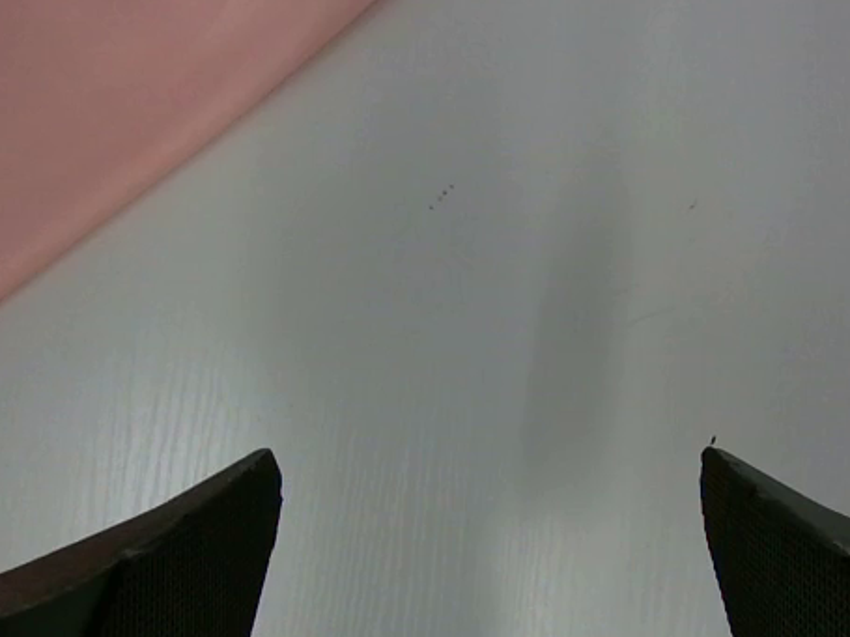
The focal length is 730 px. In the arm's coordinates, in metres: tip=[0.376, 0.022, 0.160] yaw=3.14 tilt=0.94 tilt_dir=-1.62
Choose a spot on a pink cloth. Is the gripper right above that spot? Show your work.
Pink cloth: pixel (83, 40)
Spot straight below the gripper: (467, 428)
Gap right in the image ≈ -0.156 m
Gap up in the image ≈ 0.160 m
Image right, in the arm's axes = (cos(yaw), sin(yaw)) = (cos(3.14), sin(3.14)) = (-1.000, 0.002)
Image up, in the arm's axes = (-sin(yaw), cos(yaw)) = (-0.002, -1.000)
Move = gap right * image right + gap up * image up = -0.156 * (-1.000, 0.002) + 0.160 * (-0.002, -1.000) = (0.156, -0.160) m
New position = tip + move = (0.376, 0.022) + (0.156, -0.160) = (0.532, -0.138) m
Length of the move = sqrt(0.156^2 + (-0.160)^2) = 0.223 m
Lined up (within 0.02 m)? 0.223 >= 0.02, so no
